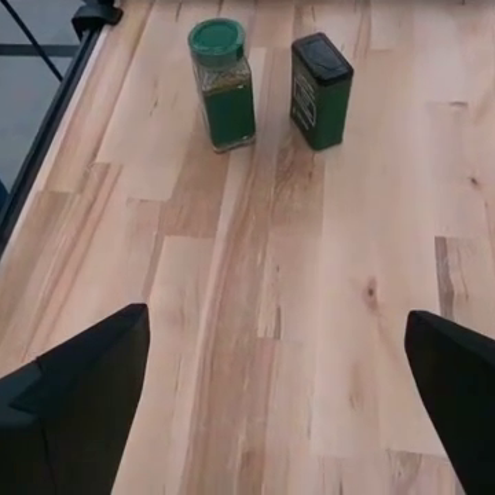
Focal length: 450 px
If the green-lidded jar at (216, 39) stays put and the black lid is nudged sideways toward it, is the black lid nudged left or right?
left
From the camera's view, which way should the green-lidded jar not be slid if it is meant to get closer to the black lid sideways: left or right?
left
